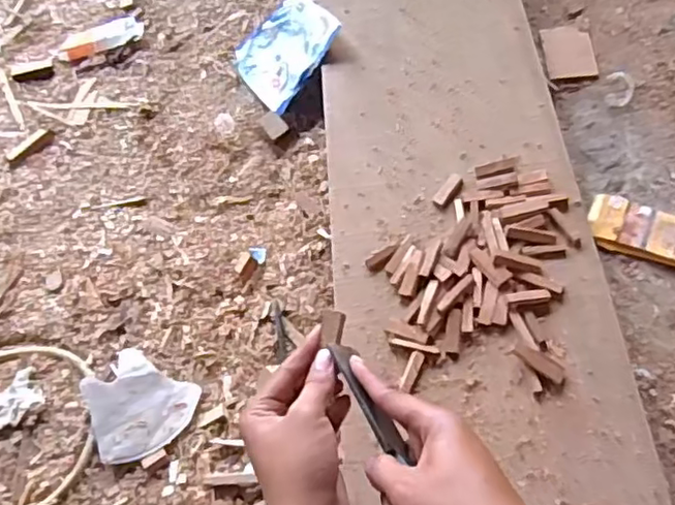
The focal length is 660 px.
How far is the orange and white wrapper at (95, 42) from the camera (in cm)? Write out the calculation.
Edge pixels: (58, 54), (144, 24)
Actual span ≈ 15.1 cm
Span in pixels = √((144 − 58)² + (54 − 24)²) = 91 px
Distance from the camera = focal length × actual span / span in pixels = 660 × 15.1 / 91 = 109.5 cm
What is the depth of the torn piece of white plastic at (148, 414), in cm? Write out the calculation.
Edge pixels: (100, 459), (200, 387)
Actual span ≈ 13.7 cm
Span in pixels = √((200 − 100)² + (459 − 387)²) = 123 px
Distance from the camera = focal length × actual span / span in pixels = 660 × 13.7 / 123 = 73.5 cm
